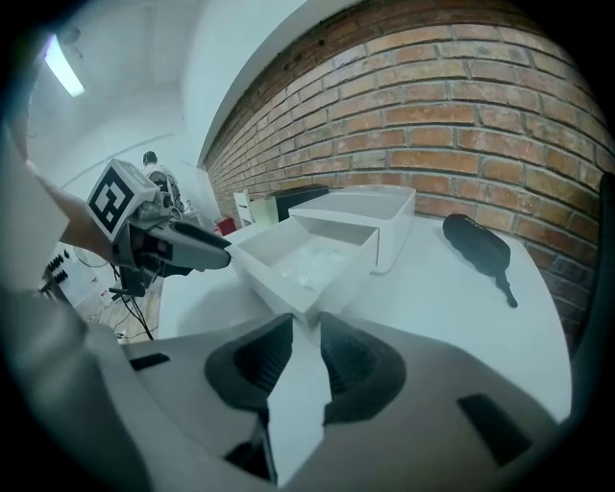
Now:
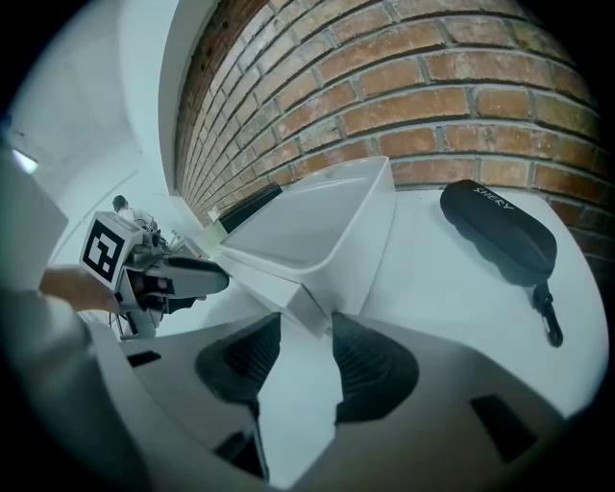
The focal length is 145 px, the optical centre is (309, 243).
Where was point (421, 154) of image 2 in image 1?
[437, 193]
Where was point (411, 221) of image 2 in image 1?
[422, 234]
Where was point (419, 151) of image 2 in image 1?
[436, 191]
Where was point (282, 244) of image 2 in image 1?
[363, 213]
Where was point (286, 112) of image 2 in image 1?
[349, 135]
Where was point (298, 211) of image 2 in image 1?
[362, 203]
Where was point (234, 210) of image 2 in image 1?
[287, 194]
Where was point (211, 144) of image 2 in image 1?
[267, 134]
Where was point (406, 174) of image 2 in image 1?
[424, 205]
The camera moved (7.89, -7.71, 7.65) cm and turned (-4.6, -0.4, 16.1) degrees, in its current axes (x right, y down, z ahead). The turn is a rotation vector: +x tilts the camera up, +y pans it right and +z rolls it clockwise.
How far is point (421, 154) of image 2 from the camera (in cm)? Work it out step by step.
Match in image 1: (437, 193)
Lens distortion: too large to triangulate
Depth ≈ 19.7 cm
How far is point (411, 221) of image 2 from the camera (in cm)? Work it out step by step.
Match in image 1: (422, 234)
Lens distortion: too large to triangulate
Depth ≈ 18.7 cm
